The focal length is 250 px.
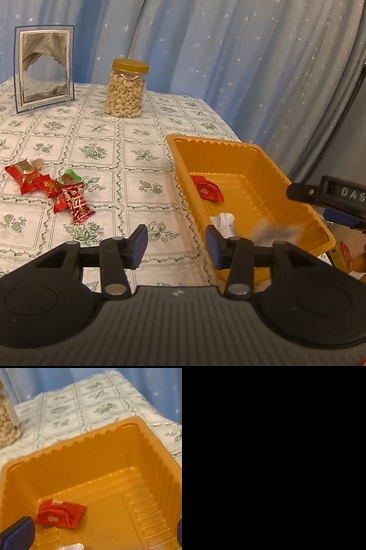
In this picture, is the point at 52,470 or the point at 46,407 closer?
the point at 52,470

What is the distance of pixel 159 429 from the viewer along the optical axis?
423mm

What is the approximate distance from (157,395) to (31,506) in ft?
2.414

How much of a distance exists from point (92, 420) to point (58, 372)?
1.259ft

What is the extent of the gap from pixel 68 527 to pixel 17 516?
67 mm

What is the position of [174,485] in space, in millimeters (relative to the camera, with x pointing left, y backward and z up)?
(-83, -242, -26)

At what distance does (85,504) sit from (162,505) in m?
0.105

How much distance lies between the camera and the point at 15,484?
34.3cm

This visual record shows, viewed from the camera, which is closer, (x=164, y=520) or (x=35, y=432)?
(x=164, y=520)

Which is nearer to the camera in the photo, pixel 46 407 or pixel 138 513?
pixel 138 513

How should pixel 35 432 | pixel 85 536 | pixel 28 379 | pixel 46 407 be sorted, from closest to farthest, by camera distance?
pixel 85 536
pixel 35 432
pixel 46 407
pixel 28 379

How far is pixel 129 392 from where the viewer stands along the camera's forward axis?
58.1 cm

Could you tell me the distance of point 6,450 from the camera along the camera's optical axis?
530mm

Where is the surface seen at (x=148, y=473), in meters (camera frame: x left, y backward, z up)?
(-0.073, -0.317, -0.018)

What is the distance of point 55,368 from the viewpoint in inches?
31.89

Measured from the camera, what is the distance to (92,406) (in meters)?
0.573

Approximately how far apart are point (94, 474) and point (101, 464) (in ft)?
0.061

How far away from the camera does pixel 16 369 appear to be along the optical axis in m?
0.750

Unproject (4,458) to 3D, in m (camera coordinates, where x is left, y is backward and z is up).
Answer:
(0.175, -0.498, 0.001)

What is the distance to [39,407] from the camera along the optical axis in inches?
26.62

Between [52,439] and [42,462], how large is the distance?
151mm

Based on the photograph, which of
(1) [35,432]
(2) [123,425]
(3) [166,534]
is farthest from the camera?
(1) [35,432]

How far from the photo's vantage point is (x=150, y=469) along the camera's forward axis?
12.09 inches
